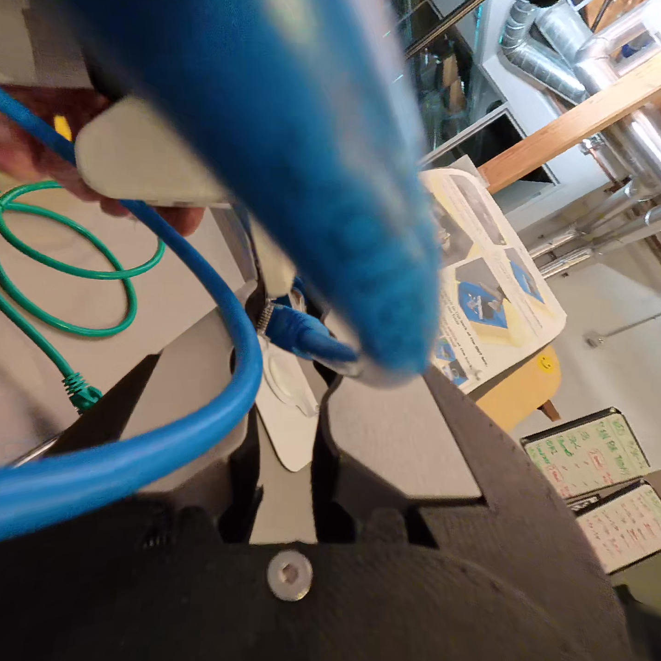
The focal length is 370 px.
| depth to point [453, 141] | 3.941 metres |
| depth separation point [633, 536] to point [627, 29] | 1.100 metres |
| the blue plug seen at [295, 331] depth from viewpoint | 0.107 metres |
| est. distance the blue plug seen at [295, 331] to point [305, 529] | 0.363 metres |
| point [305, 529] camera range | 0.401 metres |
| lens-to-point [281, 409] distance | 0.472 metres |
| farther from camera (point [252, 277] vs point [127, 403]) | Point [252, 277] |
| est. distance point [627, 29] to point [281, 409] | 3.519 metres |
